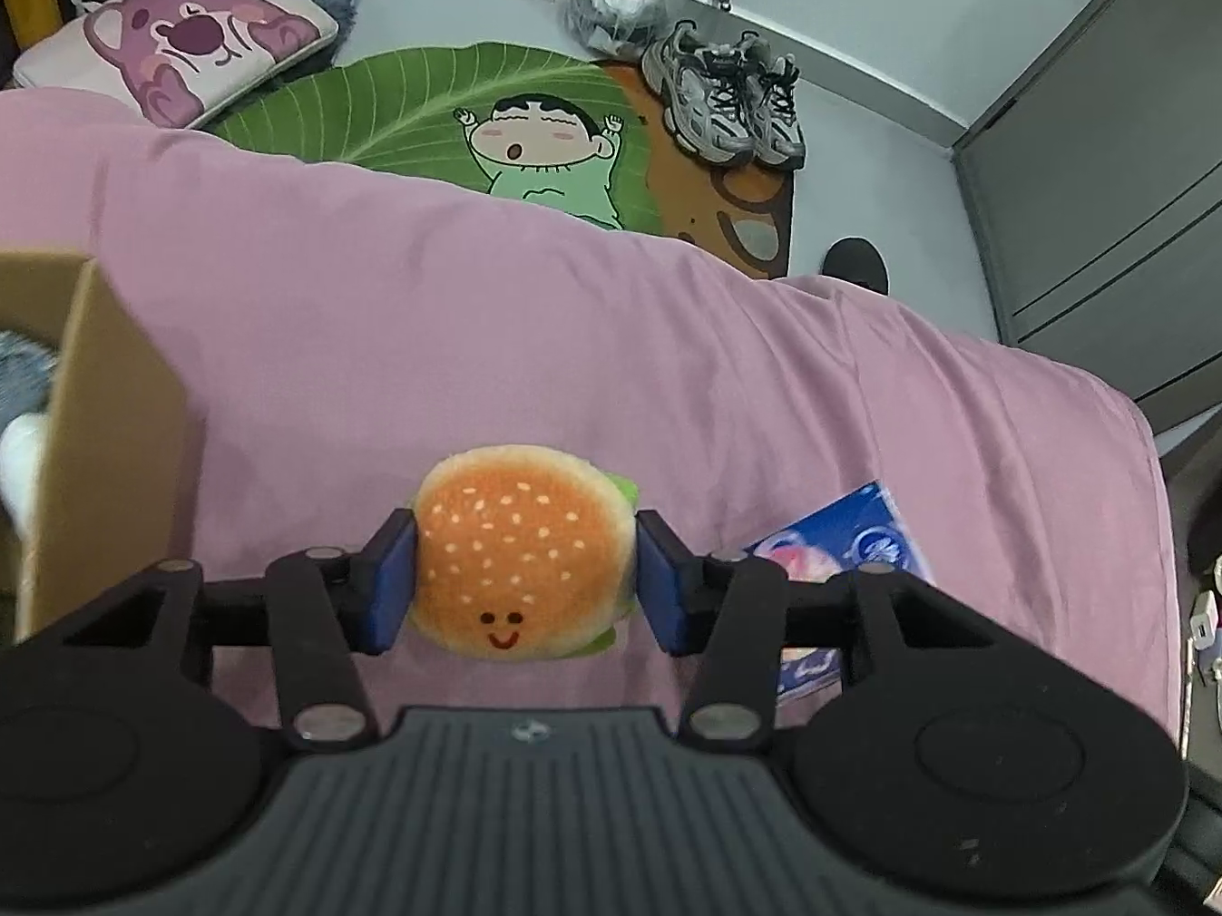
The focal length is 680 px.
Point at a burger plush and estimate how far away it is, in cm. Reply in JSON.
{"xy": [527, 535], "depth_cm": 12.2}
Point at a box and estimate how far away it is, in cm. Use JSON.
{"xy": [104, 429], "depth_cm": 12.8}
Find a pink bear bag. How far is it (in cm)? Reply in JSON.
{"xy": [180, 43], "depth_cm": 65.8}
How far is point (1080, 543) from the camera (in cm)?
25.6
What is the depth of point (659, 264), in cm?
26.3
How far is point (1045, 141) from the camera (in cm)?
88.8
